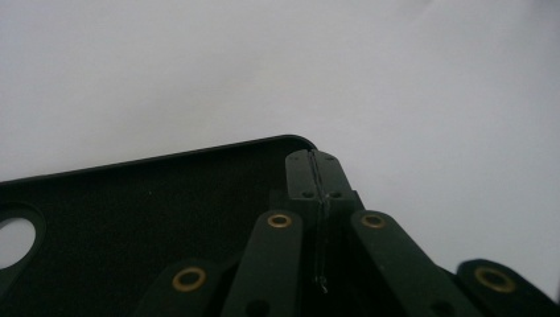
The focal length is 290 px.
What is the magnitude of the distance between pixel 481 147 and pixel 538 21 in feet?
0.392

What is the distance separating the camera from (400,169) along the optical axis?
12.5 centimetres

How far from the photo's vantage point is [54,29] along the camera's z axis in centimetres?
14.8

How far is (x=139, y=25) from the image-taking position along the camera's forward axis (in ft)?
0.504

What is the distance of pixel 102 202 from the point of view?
0.108m

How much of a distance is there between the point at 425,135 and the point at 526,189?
0.157 feet

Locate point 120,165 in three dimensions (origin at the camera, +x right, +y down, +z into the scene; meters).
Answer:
(-0.065, 0.003, 0.116)

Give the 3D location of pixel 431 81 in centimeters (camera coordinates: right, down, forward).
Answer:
(7.9, -4.1, 15.1)

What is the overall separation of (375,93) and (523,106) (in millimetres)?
79

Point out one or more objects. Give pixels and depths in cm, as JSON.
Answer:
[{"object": "case", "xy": [132, 218], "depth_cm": 10.6}]

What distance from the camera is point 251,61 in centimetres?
14.8

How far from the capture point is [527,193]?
125mm

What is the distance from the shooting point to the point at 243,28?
0.520 feet

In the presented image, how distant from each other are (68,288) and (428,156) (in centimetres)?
14.8

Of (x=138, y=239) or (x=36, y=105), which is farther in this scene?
(x=36, y=105)

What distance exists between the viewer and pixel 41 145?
11.7cm

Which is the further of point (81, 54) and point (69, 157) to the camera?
point (81, 54)
